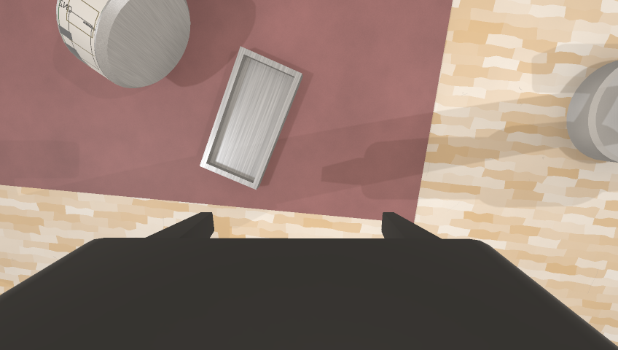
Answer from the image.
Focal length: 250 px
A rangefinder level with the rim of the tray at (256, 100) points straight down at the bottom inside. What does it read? around 0.8 cm
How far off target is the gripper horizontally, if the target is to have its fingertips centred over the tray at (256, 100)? around 8.0 cm
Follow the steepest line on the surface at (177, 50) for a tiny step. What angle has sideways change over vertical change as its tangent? around 0°
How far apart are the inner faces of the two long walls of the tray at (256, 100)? around 4.8 cm
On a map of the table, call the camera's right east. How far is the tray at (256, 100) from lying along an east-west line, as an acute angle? around 67°
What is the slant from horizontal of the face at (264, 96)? around 0°
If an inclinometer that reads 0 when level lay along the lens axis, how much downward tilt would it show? around 79°
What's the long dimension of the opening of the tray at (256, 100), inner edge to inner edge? around 10.4 cm
